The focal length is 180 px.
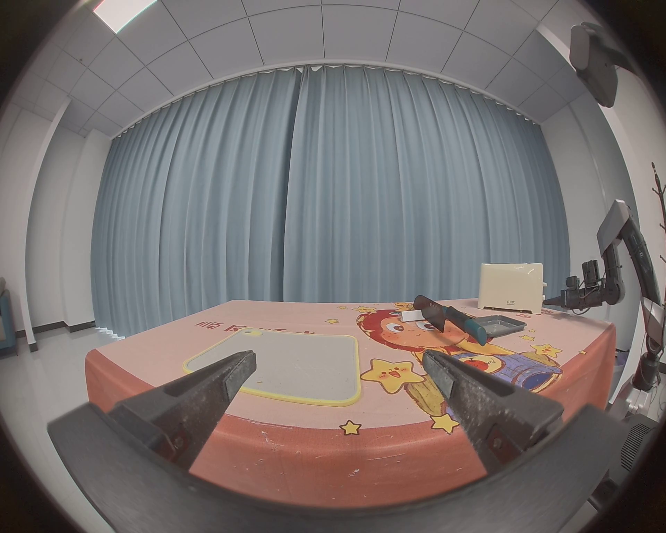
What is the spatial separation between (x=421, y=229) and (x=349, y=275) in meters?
0.620

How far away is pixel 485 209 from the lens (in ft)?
3.872

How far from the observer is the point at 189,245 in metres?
1.227

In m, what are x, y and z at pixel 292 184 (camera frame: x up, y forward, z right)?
(0.568, 1.171, -0.276)

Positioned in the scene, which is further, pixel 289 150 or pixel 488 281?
pixel 289 150

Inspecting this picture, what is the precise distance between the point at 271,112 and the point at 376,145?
0.939m

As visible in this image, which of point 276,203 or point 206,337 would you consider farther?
point 276,203

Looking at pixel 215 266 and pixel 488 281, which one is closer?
pixel 488 281

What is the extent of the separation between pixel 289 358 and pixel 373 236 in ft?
3.445

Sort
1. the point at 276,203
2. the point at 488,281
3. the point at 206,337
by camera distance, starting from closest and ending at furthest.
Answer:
1. the point at 206,337
2. the point at 488,281
3. the point at 276,203

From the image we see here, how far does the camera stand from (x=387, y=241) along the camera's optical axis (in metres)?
1.197

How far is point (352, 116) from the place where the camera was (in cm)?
120.5

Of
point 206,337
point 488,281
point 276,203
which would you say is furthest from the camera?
point 276,203

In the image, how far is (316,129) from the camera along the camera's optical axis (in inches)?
47.31

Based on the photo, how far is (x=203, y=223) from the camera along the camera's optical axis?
1218 mm

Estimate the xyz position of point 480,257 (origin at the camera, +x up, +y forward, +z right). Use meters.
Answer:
(0.067, 1.189, 1.168)

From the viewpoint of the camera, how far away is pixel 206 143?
4.003 feet

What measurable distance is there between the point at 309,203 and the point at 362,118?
862 mm

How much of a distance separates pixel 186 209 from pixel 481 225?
8.004 feet

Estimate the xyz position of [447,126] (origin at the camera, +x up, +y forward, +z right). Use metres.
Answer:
(1.238, 1.181, 1.013)

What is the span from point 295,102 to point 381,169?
978 millimetres

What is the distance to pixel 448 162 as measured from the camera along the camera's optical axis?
1178 millimetres

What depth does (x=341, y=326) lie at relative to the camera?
0.433m
